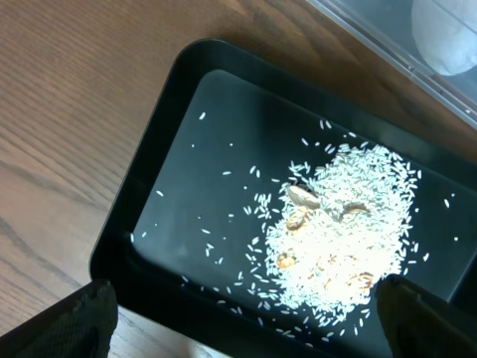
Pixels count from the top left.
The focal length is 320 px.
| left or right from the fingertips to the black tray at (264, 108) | right |
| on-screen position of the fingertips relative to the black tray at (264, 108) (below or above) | below |
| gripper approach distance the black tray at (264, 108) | 168 mm |
